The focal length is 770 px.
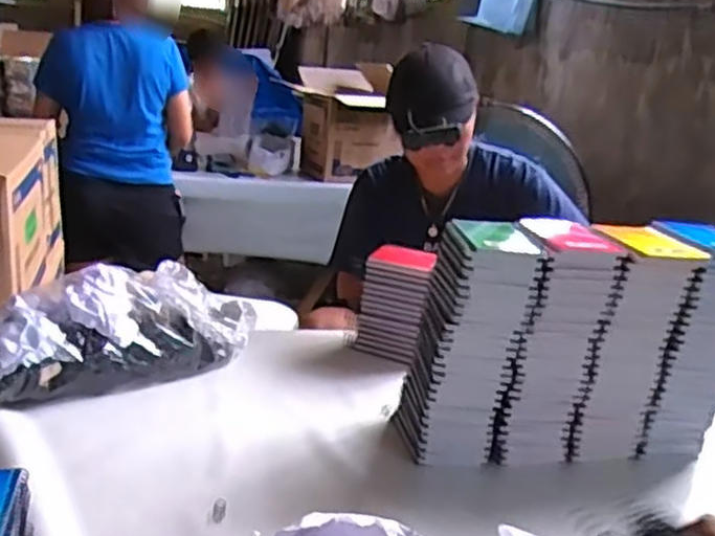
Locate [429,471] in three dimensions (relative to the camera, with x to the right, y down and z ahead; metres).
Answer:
(0.090, 0.258, 0.971)

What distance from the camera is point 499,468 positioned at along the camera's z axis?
99.7 centimetres

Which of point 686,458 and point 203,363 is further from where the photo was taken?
point 203,363

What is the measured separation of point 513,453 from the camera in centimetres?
100.0

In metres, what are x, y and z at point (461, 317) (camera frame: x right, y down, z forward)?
(0.122, 0.061, 0.936)

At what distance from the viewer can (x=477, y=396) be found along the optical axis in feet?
3.168

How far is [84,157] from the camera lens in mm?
2516

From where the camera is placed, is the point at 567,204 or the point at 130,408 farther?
the point at 567,204

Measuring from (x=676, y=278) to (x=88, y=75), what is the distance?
1.978m

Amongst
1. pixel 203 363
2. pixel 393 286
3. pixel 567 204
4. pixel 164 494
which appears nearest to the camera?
pixel 164 494

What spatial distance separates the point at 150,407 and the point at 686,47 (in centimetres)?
212.5

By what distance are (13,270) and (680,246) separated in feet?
3.373

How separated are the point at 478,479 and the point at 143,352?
508 millimetres

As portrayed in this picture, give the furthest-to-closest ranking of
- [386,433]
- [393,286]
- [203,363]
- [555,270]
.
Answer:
[393,286] > [203,363] > [386,433] > [555,270]

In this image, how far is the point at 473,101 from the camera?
1526mm

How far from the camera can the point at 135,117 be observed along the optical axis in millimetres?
2489

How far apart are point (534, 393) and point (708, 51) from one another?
1.791 meters

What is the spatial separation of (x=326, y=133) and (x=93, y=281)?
6.146 ft

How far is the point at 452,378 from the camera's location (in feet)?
3.142

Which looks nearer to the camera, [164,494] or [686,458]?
[164,494]

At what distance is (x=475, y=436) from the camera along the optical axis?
97.8cm

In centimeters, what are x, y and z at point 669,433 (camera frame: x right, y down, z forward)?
(41.3, 22.3, 105.6)

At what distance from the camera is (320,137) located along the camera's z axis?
295.1 centimetres
